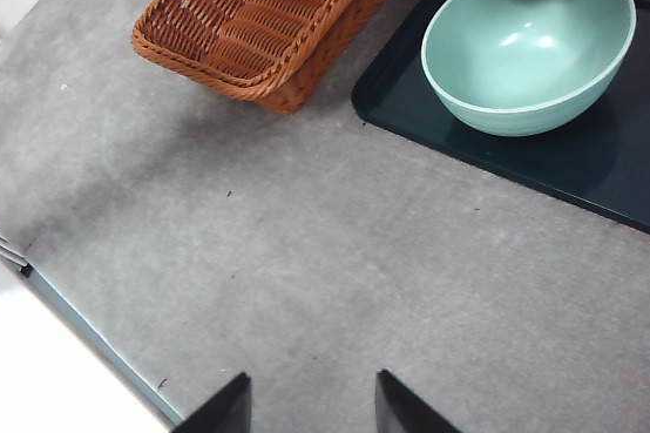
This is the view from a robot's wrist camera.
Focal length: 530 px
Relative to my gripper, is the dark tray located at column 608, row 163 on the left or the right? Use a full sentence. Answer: Relative to the end effector, the dark tray located at column 608, row 163 falls on the right.
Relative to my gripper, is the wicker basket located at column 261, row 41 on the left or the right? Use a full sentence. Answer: Relative to the end effector, the wicker basket located at column 261, row 41 falls on the left.
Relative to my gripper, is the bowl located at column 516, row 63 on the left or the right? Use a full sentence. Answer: Relative to the end effector, the bowl located at column 516, row 63 falls on the right.
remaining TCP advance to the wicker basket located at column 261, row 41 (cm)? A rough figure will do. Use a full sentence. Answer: Projected onto the approach axis, the distance from the fingertips to the wicker basket located at column 261, row 41 comes to 42 cm.
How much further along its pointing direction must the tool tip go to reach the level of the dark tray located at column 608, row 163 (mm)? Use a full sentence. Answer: Depth-wise, along the approach, the dark tray located at column 608, row 163 lies in front of the fingers by 219 mm.
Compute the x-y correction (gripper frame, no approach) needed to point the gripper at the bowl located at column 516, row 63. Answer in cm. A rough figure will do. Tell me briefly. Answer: Shift 14 cm right and 7 cm up.
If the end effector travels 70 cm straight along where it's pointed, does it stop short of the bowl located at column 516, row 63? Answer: No
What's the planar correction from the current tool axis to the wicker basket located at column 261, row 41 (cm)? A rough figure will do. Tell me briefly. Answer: Shift 5 cm left and 8 cm up.
